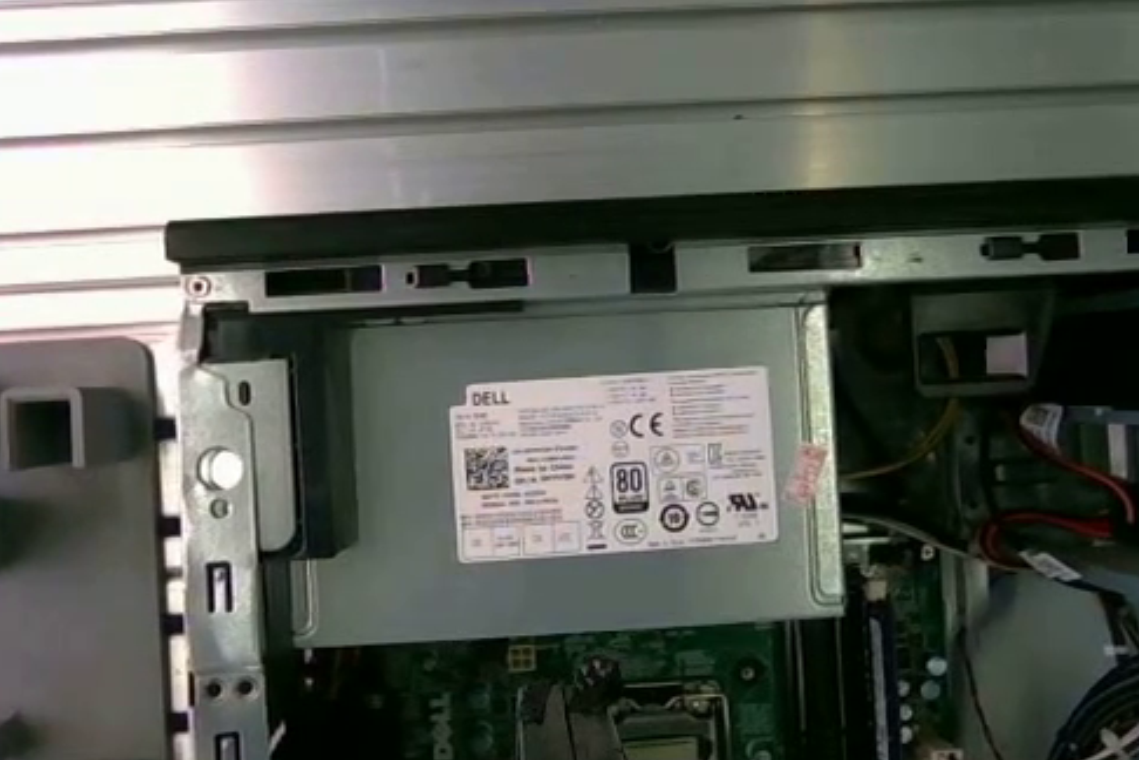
Determine whether the white sticker seen at x=640, y=460 is narrower than 10 centimetres. Yes or no?
=> yes
How long is the white sticker seen at x=640, y=460, measured along its longest visible side in cm? Write numbers in words.
=> eight centimetres
